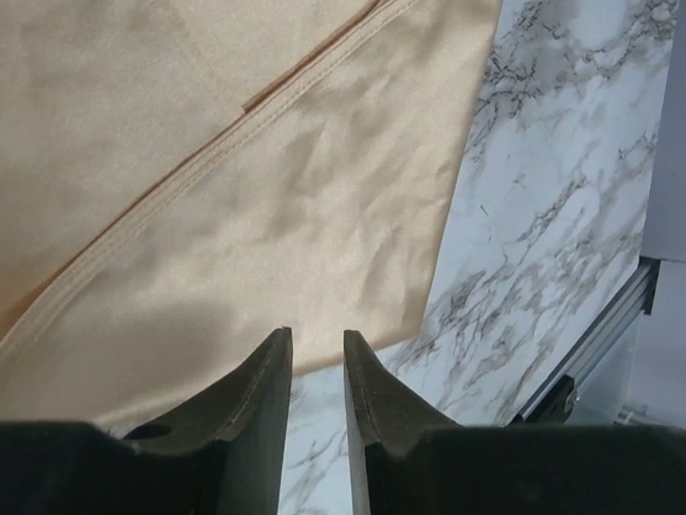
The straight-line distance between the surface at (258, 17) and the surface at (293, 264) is 98 millimeters.
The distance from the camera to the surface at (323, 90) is 199 millimeters.
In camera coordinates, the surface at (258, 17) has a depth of 173 millimeters.
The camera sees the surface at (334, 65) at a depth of 199 millimeters.
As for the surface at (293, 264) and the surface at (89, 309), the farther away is the surface at (293, 264).
